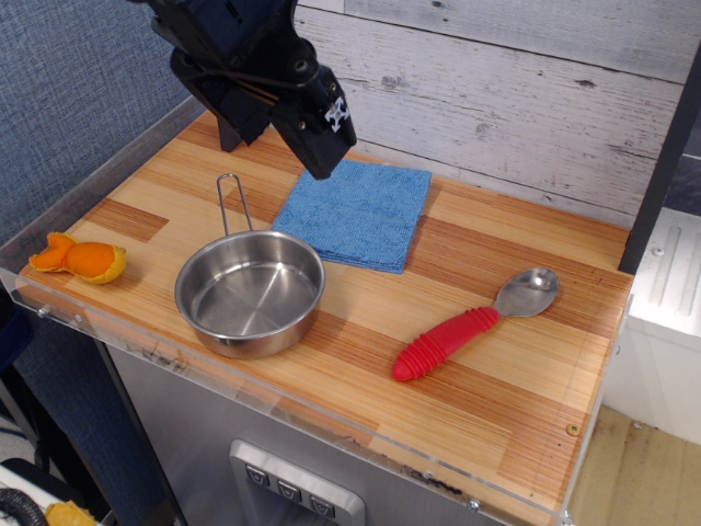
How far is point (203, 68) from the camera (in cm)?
26.5
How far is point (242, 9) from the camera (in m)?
0.249
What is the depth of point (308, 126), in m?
0.263
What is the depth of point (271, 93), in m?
0.268
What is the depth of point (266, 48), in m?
0.251
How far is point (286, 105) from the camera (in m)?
0.253
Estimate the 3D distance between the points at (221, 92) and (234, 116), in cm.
1.5
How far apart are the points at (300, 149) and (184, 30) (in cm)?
6.3
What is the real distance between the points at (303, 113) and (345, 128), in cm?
3.6
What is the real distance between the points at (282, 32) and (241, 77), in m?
0.035
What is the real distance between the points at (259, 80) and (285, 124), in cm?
2.9
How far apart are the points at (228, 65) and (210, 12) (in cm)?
2.1
